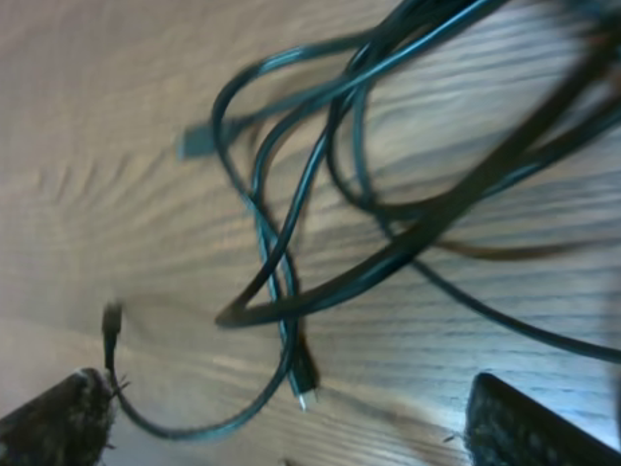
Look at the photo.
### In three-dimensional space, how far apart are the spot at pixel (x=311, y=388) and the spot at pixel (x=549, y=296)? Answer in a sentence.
That's roughly 12 cm.

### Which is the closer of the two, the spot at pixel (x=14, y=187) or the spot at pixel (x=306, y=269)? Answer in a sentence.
The spot at pixel (x=306, y=269) sits closer.

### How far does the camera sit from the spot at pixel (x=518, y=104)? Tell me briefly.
Depth: 15 cm.

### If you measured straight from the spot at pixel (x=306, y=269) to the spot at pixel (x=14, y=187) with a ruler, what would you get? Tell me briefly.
Around 26 cm.

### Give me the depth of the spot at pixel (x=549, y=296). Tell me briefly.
Somewhere near 16 cm.

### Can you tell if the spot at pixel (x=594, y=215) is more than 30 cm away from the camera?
no

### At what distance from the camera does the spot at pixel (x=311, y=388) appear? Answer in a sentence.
The spot at pixel (x=311, y=388) sits about 21 cm away.

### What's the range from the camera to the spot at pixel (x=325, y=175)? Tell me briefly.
Close to 19 cm.

